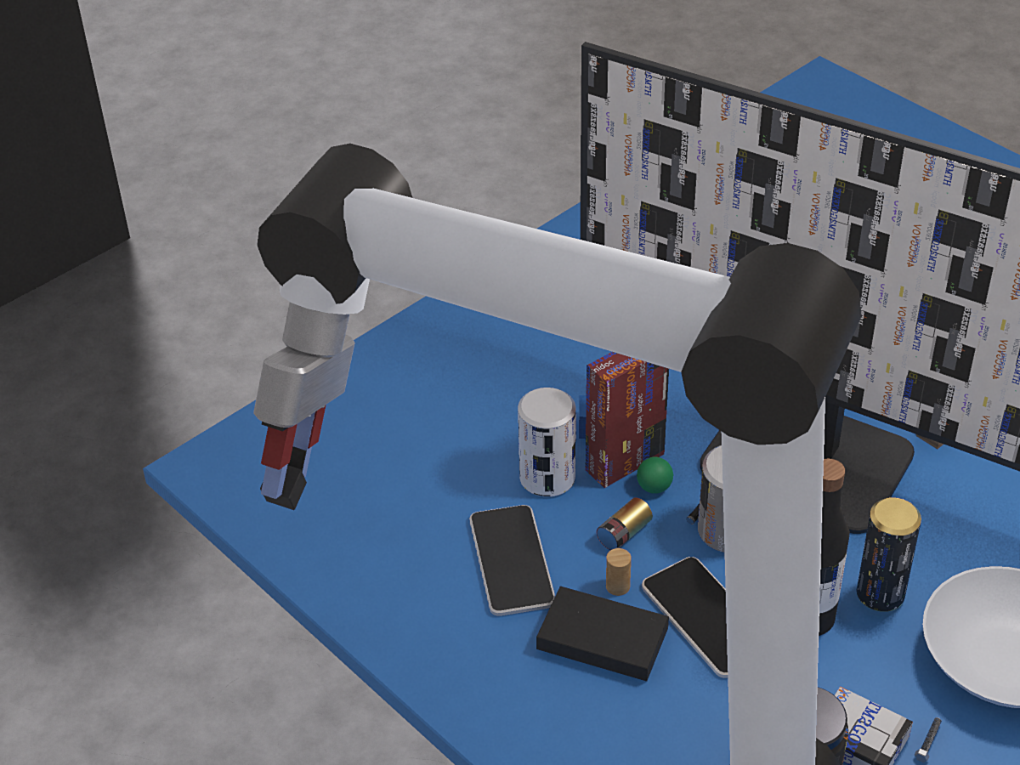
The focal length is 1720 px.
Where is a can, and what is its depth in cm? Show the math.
Location: (888, 554)
Edge pixels: (863, 549), (912, 559)
Apparent span = √((912 - 863)² + (559 - 549)²) = 50 px
Real span ≈ 5.1 cm
Distance from the camera = focal length × real span / apparent span = 1720 × 5.1 / 50 = 175.4 cm
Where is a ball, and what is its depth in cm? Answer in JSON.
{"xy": [654, 475], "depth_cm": 199.3}
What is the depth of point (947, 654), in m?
1.826
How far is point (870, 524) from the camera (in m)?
1.816
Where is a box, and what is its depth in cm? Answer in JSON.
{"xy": [624, 416], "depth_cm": 196.9}
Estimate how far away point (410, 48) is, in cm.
411.5
